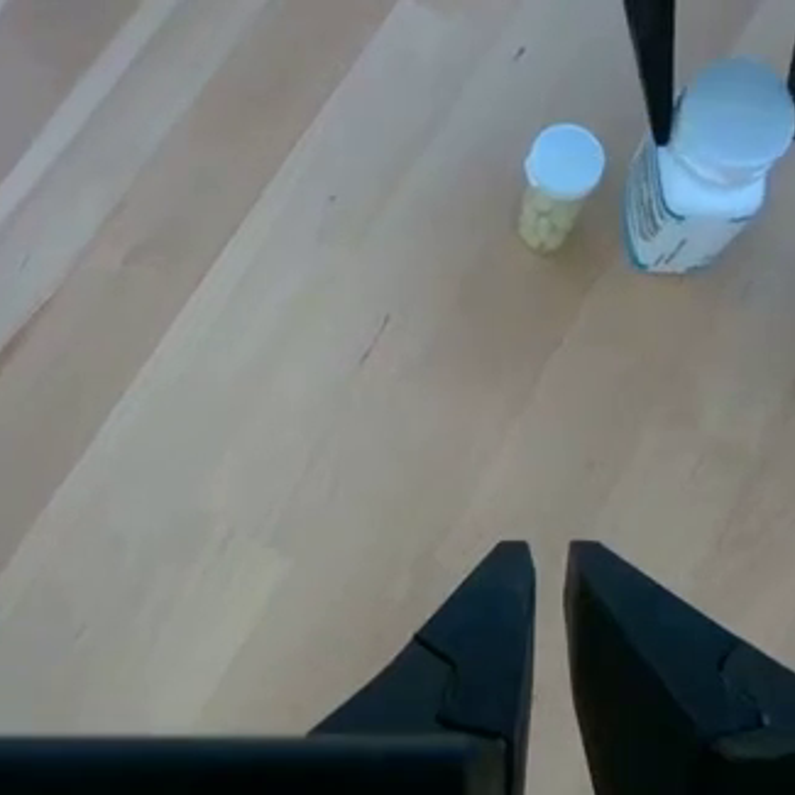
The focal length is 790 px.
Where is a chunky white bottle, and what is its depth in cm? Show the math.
Position in the image: (698, 179)
Opposite edges: (634, 262), (778, 77)
Size in pixels = sqrt((778 - 634)**2 + (262 - 77)**2) = 234 px
Physical size ~ 8.9 cm
Distance from the camera = focal length * physical size / size in pixels = 790 * 8.9 / 234 = 30.0 cm
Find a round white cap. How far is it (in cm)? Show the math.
Position in the image: (563, 167)
Opposite edges: (534, 145), (600, 178)
Size in pixels = sqrt((600 - 534)**2 + (178 - 145)**2) = 74 px
Physical size ~ 2.6 cm
Distance from the camera = focal length * physical size / size in pixels = 790 * 2.6 / 74 = 27.8 cm
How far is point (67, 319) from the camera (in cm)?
31.5
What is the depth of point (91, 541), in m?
0.302
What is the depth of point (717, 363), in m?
0.334
